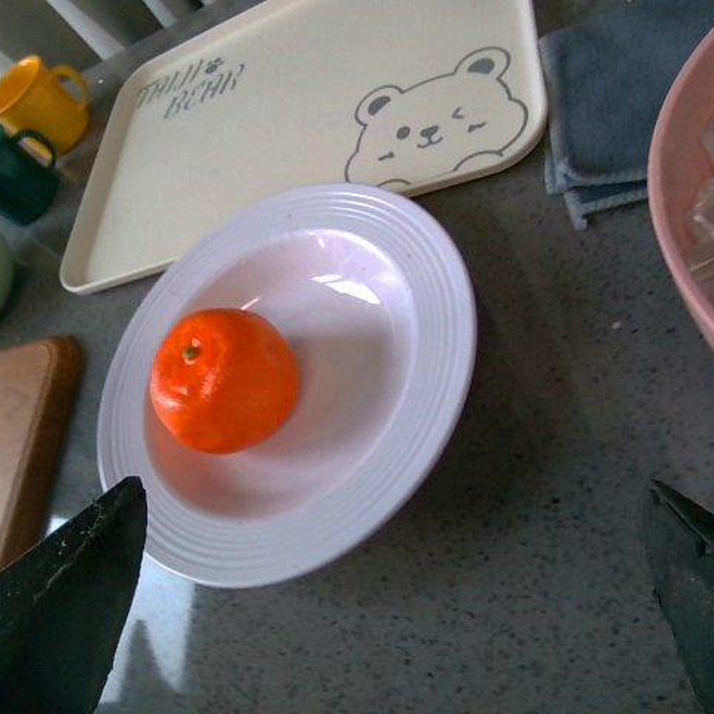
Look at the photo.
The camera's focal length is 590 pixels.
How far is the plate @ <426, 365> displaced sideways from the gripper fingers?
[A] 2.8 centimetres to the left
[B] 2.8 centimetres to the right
[B]
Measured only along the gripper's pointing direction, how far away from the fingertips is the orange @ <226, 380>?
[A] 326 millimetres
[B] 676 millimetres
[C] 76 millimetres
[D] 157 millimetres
[D]
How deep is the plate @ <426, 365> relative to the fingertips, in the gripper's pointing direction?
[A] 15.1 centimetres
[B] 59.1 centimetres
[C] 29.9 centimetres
[A]
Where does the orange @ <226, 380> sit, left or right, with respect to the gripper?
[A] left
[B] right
[A]
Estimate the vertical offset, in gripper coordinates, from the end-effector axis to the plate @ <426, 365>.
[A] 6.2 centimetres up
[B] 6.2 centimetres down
[B]
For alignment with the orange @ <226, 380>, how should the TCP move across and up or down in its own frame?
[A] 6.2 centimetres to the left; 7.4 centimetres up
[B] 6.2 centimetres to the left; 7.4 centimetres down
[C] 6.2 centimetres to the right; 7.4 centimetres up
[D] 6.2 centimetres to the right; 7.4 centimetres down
[B]
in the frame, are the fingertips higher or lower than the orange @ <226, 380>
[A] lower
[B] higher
[A]
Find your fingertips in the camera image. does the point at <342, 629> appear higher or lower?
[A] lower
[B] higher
[A]
